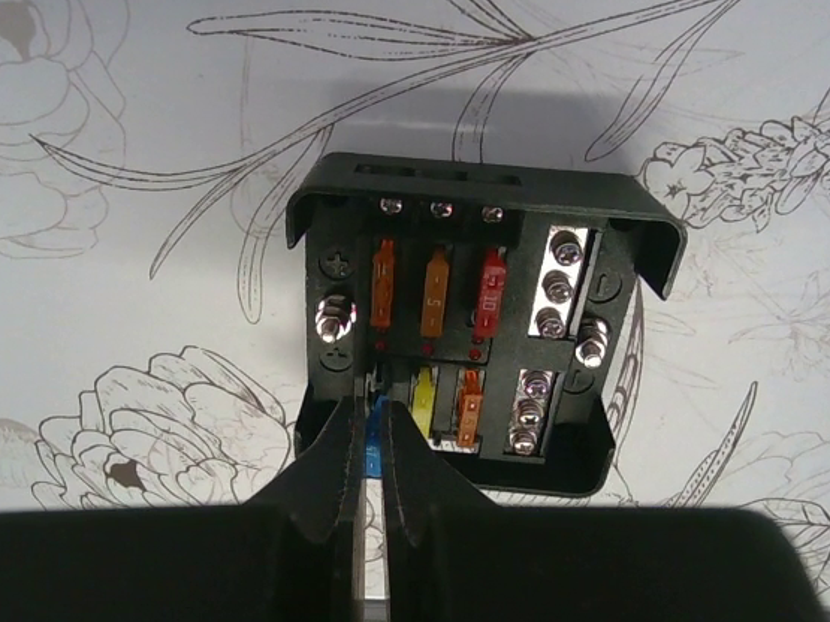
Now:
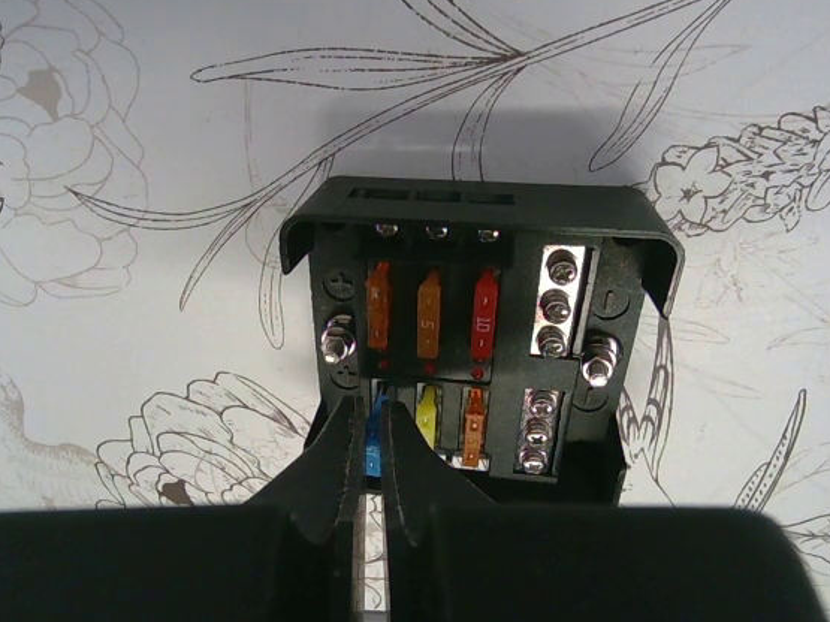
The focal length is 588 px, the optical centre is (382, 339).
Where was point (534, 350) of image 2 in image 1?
[533, 331]
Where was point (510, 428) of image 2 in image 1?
[503, 409]
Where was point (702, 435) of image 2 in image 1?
[661, 423]
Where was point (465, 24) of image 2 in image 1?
[481, 2]
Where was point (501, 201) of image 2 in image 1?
[508, 181]
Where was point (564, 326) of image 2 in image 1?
[563, 307]
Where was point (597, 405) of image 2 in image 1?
[583, 388]
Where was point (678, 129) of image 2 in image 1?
[671, 127]
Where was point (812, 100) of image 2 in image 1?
[792, 110]
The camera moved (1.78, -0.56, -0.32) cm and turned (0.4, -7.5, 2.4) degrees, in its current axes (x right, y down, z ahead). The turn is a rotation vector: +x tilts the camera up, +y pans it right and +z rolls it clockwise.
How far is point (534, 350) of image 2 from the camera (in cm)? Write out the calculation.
In image 1: (533, 331)
Lens distortion: small
With the camera's turn undone = (533, 331) rotated by (-0.4, 7.5, -2.4) degrees = (618, 327)
Disparity in x = 618 - 534 = 84 px
Pixels from centre = 618 - 382 = 236 px
Depth = (focal length * move right - pixels from centre * move ahead) / disparity = (588 * 1.78 - 236 * (-0.32)) / 84 = (1046.64 - (-75.52)) / 84 = 1122.16 / 84 = 13.4 cm
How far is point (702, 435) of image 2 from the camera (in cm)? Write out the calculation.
In image 1: (661, 423)
Lens distortion: small
With the camera's turn undone = (661, 423) rotated by (-0.4, 7.5, -2.4) degrees = (766, 419)
Disparity in x = 766 - 702 = 64 px
Pixels from centre = 766 - 382 = 384 px
Depth = (focal length * move right - pixels from centre * move ahead) / disparity = (588 * 1.78 - 384 * (-0.32)) / 64 = (1046.64 - (-122.88)) / 64 = 1169.52 / 64 = 18.3 cm
